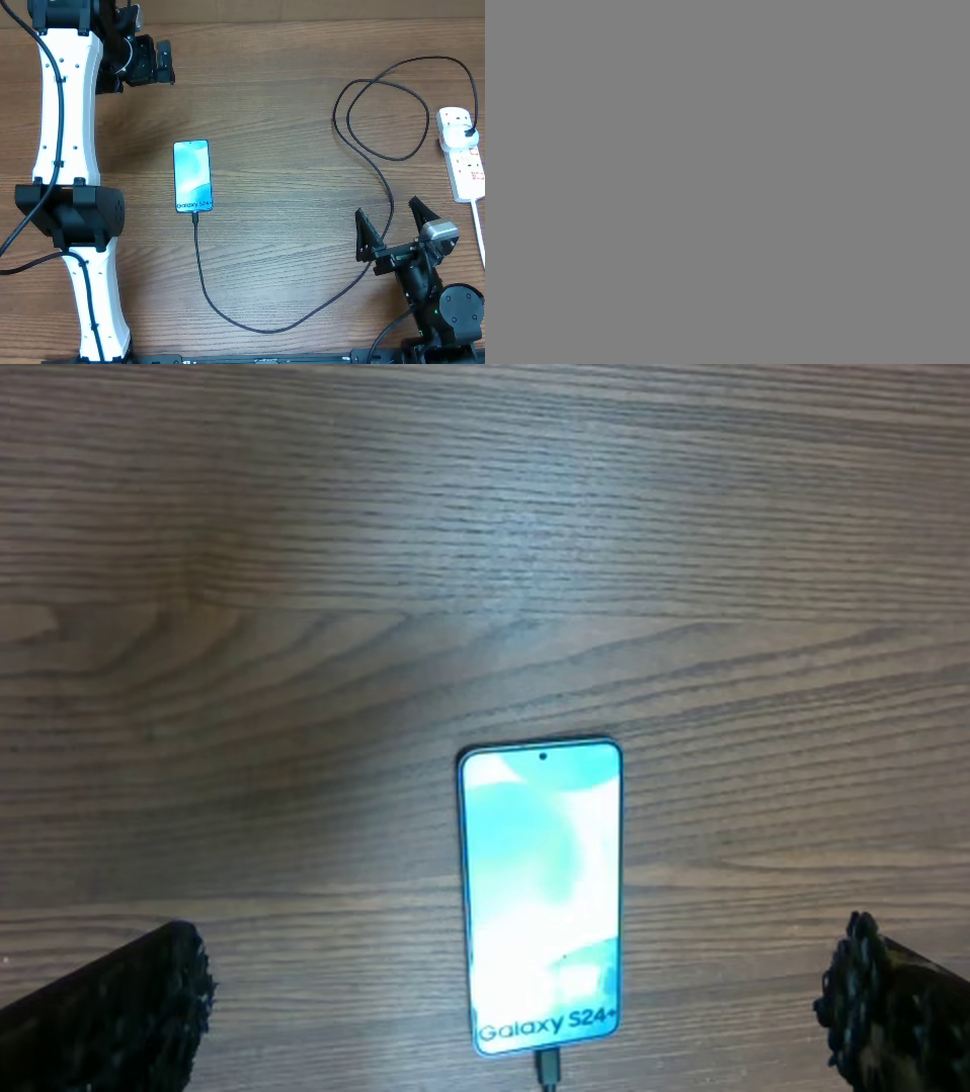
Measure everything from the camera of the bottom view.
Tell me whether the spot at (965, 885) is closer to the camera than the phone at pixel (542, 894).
No
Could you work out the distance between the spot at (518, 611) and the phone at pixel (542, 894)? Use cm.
About 13.0 cm
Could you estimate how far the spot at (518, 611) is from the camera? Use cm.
About 28.3 cm
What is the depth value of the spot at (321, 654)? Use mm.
About 275 mm
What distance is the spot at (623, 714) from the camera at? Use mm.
About 301 mm
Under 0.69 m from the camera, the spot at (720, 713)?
Yes
